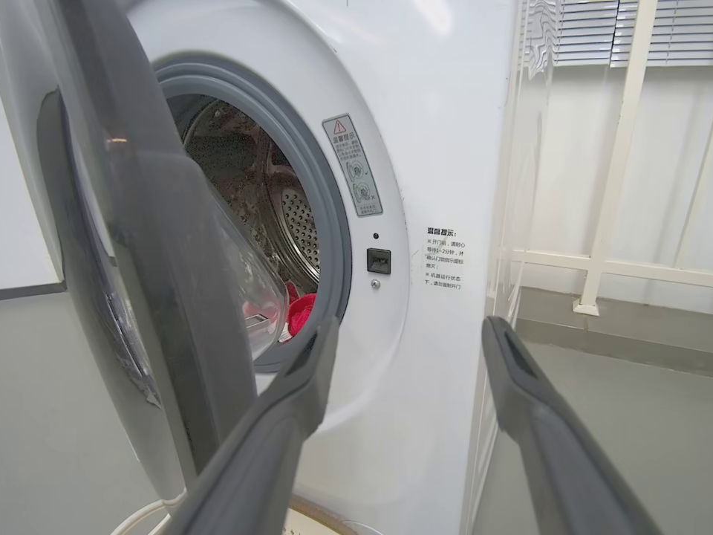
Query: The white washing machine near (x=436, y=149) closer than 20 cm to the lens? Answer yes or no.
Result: no
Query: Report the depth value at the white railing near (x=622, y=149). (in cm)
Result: 98.7 cm
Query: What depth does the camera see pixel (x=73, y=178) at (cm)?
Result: 45.3 cm
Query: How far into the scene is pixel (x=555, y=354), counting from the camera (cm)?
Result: 100.9 cm
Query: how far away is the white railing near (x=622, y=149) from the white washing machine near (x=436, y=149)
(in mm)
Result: 1047 mm
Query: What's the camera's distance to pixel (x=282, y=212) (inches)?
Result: 33.8 in
